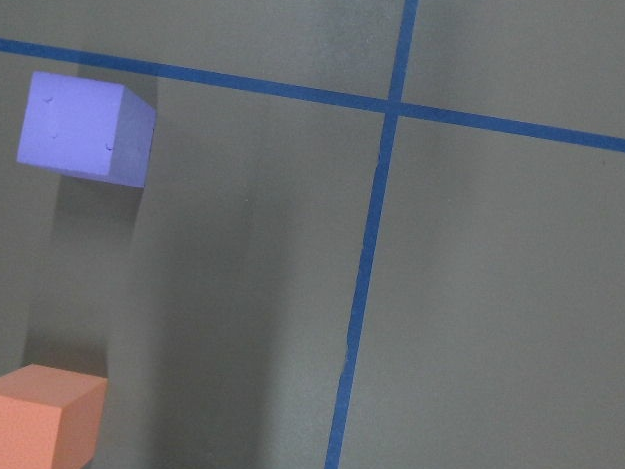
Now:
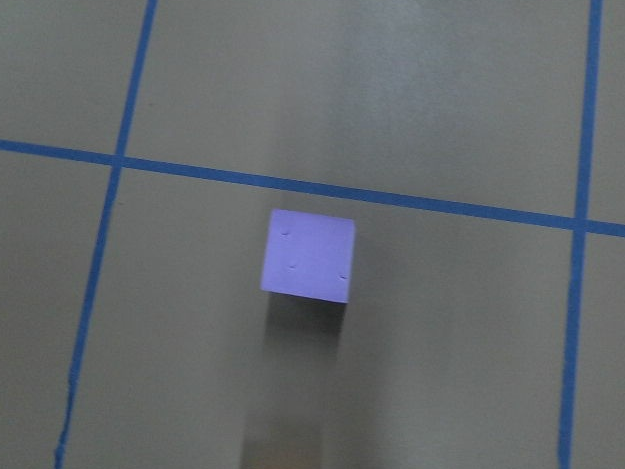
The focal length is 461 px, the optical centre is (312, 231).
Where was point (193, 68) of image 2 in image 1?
out of view
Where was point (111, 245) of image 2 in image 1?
out of view
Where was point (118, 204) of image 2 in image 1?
out of view
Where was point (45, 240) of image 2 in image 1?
out of view
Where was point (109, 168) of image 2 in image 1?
out of view
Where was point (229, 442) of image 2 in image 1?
out of view
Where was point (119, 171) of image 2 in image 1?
out of view
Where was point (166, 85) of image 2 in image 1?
out of view
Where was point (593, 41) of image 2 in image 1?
out of view
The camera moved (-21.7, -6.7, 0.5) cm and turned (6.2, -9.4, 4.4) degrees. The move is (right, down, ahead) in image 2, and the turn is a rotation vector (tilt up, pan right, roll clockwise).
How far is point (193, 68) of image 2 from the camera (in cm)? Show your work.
Match in image 1: out of view, so can't triangulate
Estimated depth ≈ 43.8 cm
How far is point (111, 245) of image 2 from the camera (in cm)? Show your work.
Match in image 1: out of view, so can't triangulate
Estimated depth ≈ 43.0 cm
